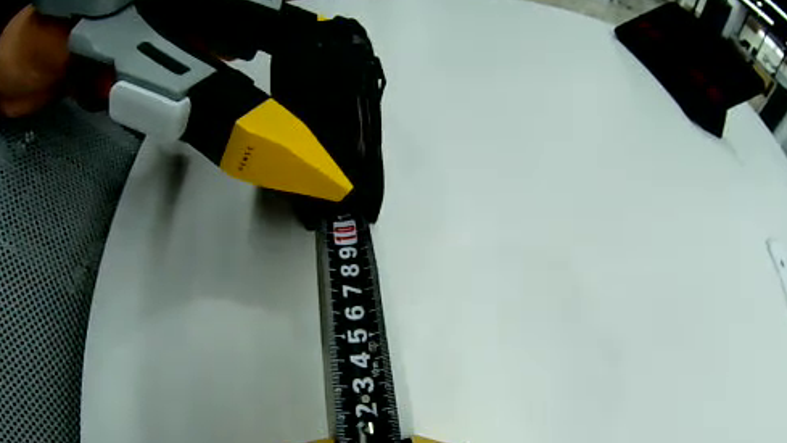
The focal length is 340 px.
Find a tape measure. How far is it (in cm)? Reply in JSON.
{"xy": [366, 427], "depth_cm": 10.8}
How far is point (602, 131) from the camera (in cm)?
21.3
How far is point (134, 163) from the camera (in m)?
0.205
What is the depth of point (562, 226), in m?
0.171
